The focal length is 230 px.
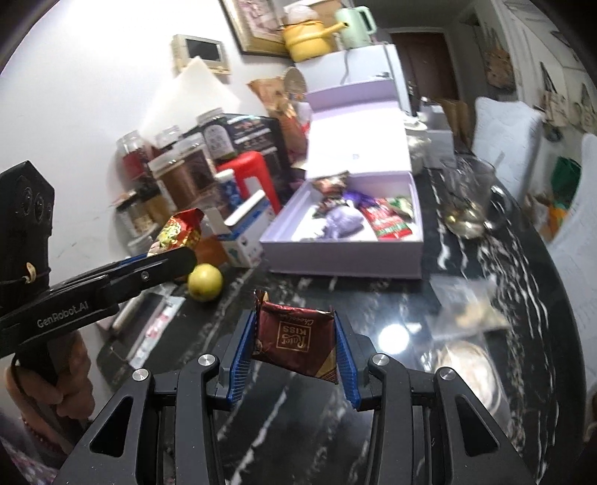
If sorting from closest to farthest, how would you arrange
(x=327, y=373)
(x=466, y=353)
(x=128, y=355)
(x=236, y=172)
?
(x=327, y=373) → (x=466, y=353) → (x=128, y=355) → (x=236, y=172)

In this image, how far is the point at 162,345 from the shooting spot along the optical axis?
29.3 cm

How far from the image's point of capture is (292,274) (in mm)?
342

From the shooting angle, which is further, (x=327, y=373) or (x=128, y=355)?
(x=128, y=355)

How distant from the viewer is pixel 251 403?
0.199 m

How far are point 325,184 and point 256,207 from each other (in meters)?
0.141

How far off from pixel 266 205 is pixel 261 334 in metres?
0.333

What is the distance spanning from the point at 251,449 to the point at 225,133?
1.616 feet

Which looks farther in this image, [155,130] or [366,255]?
[155,130]

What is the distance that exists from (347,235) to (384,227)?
0.204 ft

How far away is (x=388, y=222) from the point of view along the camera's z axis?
13.69 inches

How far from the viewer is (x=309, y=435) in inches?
6.23

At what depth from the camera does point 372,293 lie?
0.883ft

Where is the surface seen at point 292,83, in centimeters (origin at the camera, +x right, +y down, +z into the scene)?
(-0.5, -61.6, 65.7)

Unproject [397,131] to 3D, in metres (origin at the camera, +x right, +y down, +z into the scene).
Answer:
(0.219, -0.260, 0.398)

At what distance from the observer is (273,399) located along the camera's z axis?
19.8 cm

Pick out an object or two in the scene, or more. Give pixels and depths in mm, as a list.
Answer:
- lilac box (336, 257): 293 mm
- purple pouch (345, 224): 355 mm
- dark red chocolate packet (295, 338): 108 mm

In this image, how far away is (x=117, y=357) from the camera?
0.936ft
